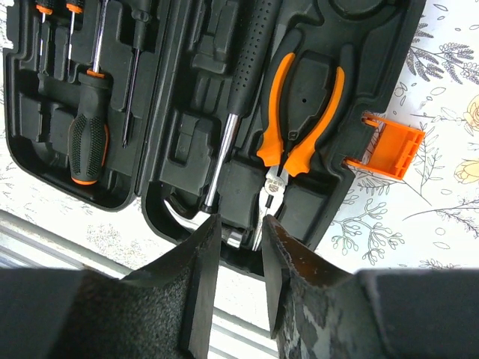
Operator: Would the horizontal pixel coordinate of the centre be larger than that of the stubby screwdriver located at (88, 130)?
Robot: Yes.
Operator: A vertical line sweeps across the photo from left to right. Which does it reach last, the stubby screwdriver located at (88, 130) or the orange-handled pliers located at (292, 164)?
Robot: The orange-handled pliers.
